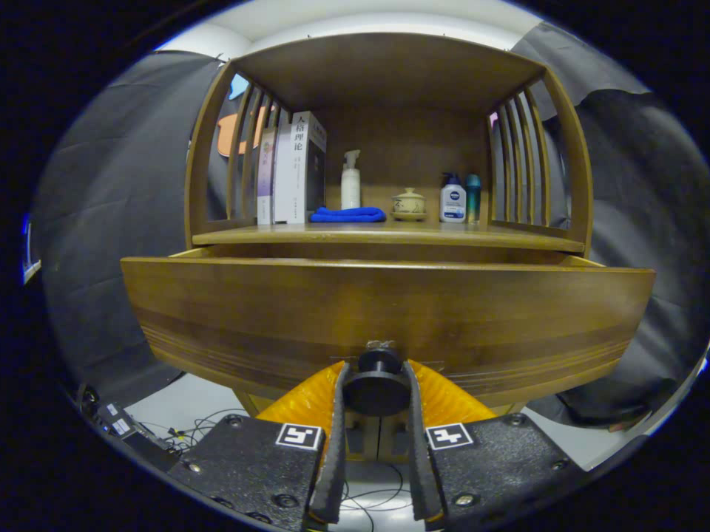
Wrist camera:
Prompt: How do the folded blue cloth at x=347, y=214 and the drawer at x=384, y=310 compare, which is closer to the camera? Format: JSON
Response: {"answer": "drawer"}

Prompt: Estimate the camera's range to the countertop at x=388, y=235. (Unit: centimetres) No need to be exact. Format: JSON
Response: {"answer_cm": 25}

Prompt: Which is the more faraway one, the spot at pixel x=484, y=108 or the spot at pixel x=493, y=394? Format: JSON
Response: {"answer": "spot at pixel x=484, y=108"}

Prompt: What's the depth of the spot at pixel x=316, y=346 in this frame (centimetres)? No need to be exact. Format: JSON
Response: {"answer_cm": 14}

